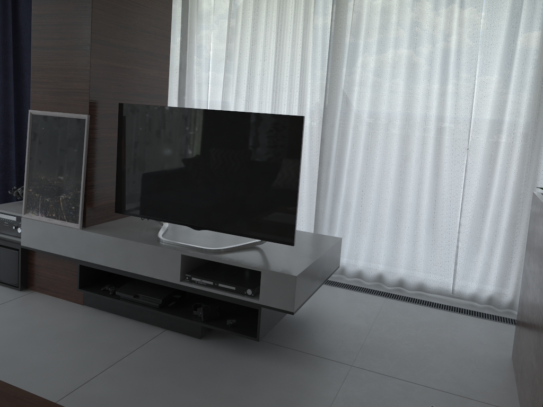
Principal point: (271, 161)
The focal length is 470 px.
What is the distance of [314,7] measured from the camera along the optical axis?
12.3ft

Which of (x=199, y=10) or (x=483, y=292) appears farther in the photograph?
(x=199, y=10)

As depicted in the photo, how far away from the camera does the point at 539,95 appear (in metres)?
3.14

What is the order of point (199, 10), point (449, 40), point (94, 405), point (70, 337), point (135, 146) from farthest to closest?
point (199, 10) > point (449, 40) > point (135, 146) > point (70, 337) > point (94, 405)

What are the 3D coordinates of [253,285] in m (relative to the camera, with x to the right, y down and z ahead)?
(-0.10, 0.65, 2.48)

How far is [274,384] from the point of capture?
2.25 m

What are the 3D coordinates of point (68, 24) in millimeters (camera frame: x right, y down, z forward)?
(-1241, -837, 2859)

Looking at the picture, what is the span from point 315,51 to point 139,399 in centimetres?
277

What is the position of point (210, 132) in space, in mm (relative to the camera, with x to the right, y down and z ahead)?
(-348, -169, 2687)

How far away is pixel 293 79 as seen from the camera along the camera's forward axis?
3893 millimetres

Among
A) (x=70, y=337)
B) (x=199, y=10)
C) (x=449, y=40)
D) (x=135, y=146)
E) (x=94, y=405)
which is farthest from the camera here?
(x=199, y=10)

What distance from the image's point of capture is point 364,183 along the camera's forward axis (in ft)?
12.0

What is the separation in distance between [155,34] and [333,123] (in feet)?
5.01

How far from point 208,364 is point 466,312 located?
6.43 ft

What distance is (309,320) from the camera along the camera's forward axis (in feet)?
9.76

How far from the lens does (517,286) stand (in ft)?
10.9

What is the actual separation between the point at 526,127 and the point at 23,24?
4.21 metres

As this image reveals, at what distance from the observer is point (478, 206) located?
3.37 m

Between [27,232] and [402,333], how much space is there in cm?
247

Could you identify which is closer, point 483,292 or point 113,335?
point 113,335

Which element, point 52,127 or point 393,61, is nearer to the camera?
point 52,127

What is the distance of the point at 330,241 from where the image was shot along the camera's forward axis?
3.00m

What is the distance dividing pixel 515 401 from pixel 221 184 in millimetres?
1830
